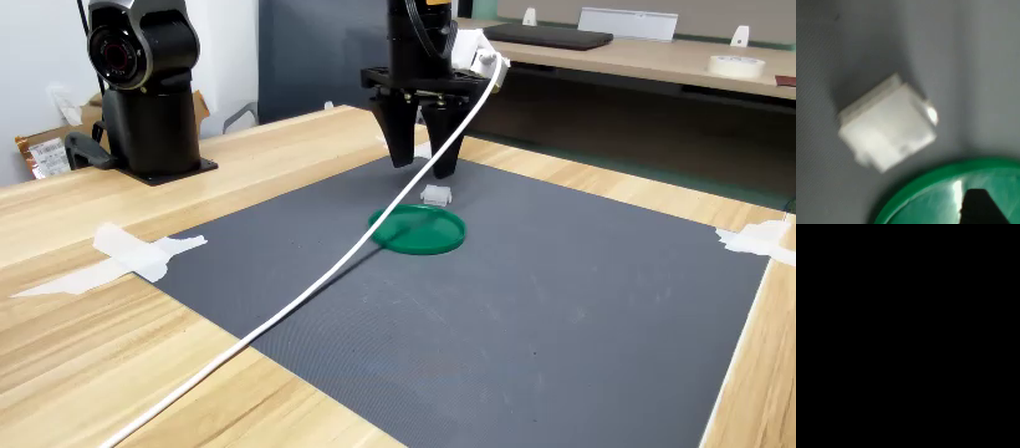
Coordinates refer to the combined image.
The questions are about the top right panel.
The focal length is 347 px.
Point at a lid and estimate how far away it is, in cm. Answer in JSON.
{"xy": [930, 204], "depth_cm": 14.6}
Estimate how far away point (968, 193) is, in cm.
10.4
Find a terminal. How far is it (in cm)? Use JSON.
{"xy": [887, 124], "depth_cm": 11.8}
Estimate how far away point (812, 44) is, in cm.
11.3
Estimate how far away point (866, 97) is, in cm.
12.1
